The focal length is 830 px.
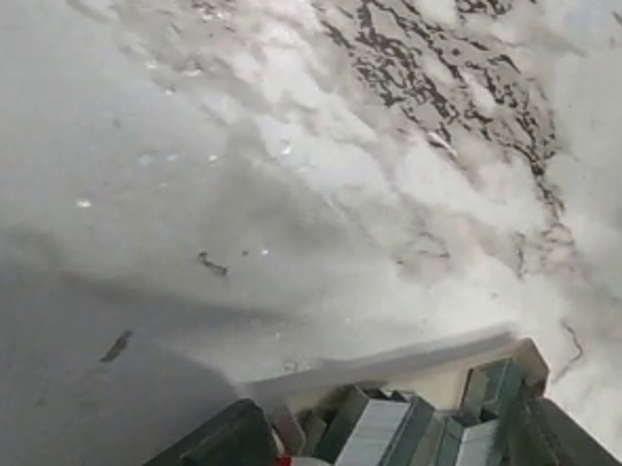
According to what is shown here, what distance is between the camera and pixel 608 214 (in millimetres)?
196

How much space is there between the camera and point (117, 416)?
0.14 meters

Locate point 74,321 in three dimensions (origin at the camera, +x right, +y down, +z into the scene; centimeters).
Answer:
(-3.5, 1.4, 12.9)

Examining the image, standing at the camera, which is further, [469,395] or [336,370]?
[469,395]

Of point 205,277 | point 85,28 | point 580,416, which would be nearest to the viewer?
point 85,28

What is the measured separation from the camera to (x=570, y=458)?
103mm

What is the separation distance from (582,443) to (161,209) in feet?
0.23

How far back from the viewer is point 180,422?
14.6 cm

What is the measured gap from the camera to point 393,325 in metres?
0.17

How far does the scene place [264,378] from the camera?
15.3 cm

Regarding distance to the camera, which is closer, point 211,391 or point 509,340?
point 211,391

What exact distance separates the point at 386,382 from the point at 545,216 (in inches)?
2.05

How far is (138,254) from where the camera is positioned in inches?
5.14

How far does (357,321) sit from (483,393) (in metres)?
0.04

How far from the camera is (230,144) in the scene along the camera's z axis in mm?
133

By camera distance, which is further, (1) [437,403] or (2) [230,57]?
(1) [437,403]

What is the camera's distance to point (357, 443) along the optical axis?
0.16 metres

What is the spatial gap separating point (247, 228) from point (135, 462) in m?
0.04

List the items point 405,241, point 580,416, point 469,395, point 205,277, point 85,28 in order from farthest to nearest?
point 580,416 > point 469,395 > point 405,241 > point 205,277 > point 85,28

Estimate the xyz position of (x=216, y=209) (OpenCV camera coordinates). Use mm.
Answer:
(-15, -3, 135)

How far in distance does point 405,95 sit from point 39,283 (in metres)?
0.07

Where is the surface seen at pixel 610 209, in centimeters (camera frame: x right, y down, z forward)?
(7.3, -0.6, 19.6)

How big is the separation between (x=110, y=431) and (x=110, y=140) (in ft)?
0.16
